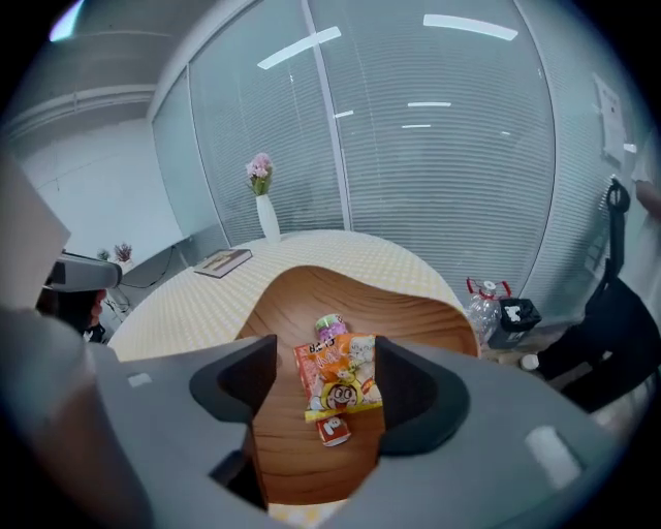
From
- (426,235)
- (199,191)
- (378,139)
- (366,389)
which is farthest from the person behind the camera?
(199,191)

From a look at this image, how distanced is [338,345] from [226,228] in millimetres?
1419

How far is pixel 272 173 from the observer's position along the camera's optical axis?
1.787 feet

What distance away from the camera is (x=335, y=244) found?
1.775ft

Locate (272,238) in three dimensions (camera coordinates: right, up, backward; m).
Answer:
(-0.244, 0.101, -0.649)

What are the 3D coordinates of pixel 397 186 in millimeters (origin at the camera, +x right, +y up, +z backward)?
(300, 329, -615)

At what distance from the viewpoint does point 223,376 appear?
0.144 feet

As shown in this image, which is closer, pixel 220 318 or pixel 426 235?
pixel 220 318

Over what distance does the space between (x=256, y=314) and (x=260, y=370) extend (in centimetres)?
13.9

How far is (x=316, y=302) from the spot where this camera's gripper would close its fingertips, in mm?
126

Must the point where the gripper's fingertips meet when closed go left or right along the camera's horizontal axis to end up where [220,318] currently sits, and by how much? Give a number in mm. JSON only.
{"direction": "left", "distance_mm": 225}

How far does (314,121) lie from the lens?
587mm

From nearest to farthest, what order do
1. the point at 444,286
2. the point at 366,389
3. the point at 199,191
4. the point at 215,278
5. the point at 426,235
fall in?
1. the point at 366,389
2. the point at 444,286
3. the point at 215,278
4. the point at 426,235
5. the point at 199,191

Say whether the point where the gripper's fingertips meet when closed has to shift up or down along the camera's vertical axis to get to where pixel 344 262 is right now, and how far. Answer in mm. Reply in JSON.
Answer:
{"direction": "up", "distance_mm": 49}

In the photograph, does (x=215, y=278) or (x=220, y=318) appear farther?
(x=215, y=278)

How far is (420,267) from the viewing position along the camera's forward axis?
0.330 meters

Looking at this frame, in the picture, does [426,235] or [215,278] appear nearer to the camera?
[215,278]

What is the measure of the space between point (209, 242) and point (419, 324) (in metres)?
1.844

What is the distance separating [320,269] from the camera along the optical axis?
230 millimetres

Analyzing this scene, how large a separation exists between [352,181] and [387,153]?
19.9 centimetres

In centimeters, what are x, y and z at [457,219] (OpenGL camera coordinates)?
(57.6, 18.8, -57.3)

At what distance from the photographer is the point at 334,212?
79.2 centimetres

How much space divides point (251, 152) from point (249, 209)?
1.226 ft

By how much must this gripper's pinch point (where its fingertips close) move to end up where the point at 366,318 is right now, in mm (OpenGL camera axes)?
(58, -25, -96)

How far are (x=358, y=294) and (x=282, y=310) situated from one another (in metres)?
0.112

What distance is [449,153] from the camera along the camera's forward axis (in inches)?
18.15

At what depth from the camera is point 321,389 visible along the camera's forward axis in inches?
4.52
